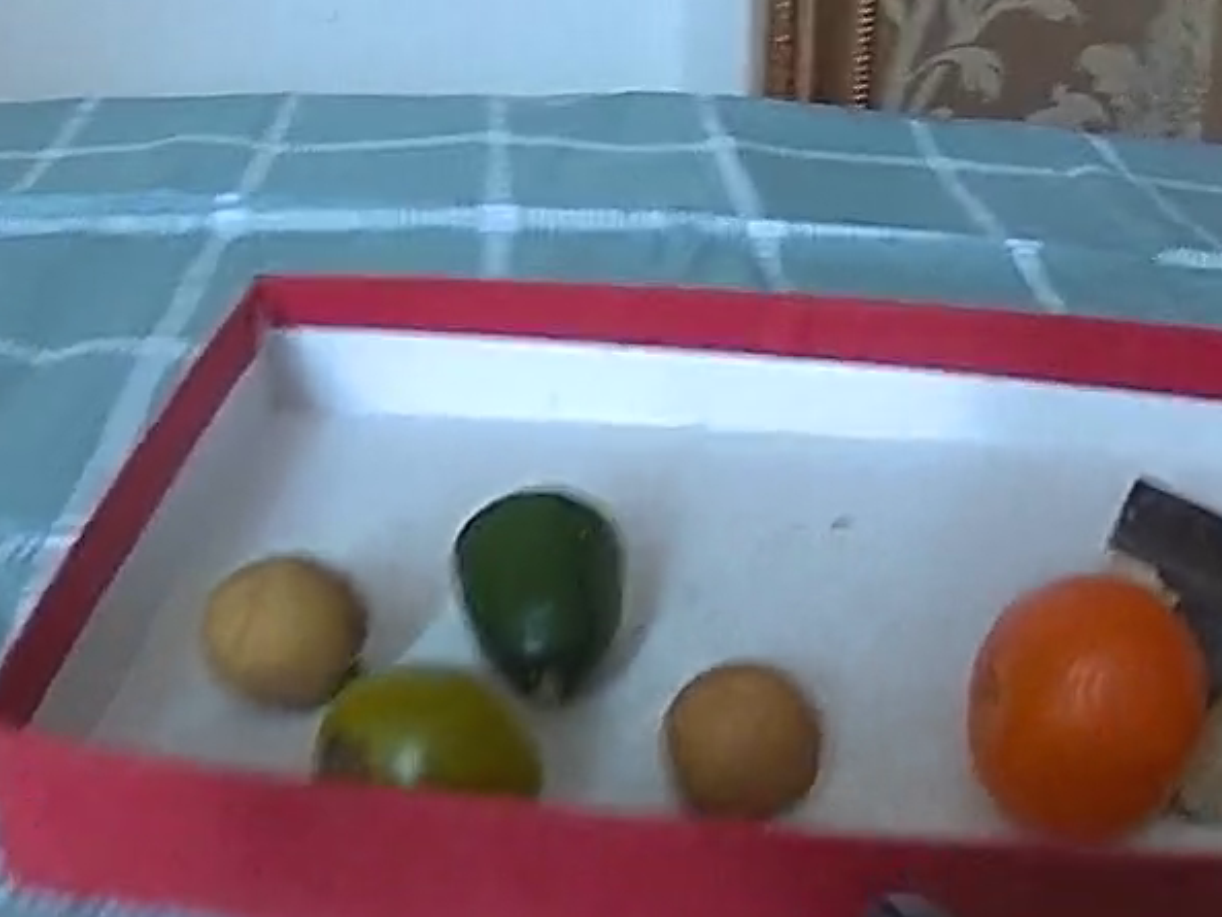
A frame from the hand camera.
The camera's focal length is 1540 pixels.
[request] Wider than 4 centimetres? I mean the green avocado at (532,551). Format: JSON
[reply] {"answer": false}
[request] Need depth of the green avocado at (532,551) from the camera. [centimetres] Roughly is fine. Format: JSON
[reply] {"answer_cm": 27}
